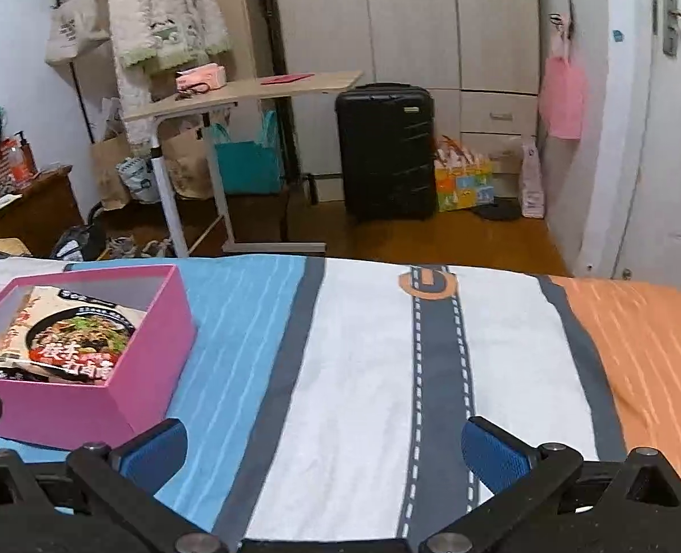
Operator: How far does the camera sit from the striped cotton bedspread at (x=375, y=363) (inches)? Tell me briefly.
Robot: From the lens, the striped cotton bedspread at (x=375, y=363) is about 17.9 in away.
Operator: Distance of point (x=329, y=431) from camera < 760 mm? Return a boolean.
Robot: true
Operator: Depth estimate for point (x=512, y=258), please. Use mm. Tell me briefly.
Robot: The distance between the lens and point (x=512, y=258) is 1460 mm.
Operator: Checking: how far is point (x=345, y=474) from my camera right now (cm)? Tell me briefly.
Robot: Along the camera's viewing axis, point (x=345, y=474) is 33.8 cm out.
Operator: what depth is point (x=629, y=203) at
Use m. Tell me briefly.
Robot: From where the picture was taken, point (x=629, y=203) is about 1.104 m away.
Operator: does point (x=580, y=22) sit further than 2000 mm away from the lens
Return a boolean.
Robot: false
